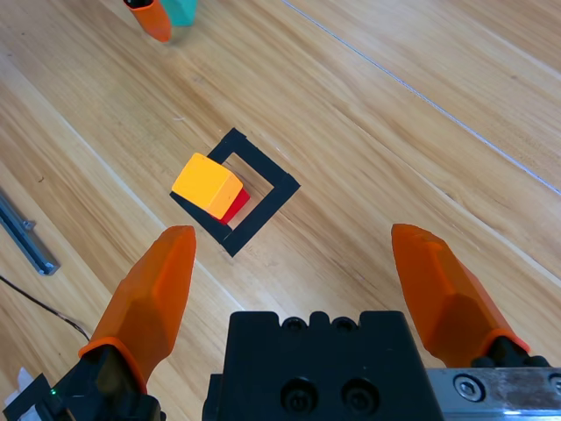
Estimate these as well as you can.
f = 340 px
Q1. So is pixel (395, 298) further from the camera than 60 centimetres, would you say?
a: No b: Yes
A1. a

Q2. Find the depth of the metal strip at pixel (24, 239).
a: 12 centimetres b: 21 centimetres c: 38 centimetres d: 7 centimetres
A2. c

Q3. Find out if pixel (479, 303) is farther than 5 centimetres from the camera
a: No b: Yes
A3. b

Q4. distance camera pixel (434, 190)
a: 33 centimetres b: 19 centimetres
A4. a

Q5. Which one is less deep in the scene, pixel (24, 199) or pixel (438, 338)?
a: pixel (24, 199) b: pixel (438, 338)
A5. b

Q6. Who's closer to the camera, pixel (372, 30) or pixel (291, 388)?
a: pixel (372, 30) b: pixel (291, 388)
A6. b

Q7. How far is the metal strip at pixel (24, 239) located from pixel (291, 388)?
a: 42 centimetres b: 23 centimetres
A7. a

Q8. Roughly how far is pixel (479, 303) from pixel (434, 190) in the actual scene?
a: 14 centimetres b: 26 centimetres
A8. b

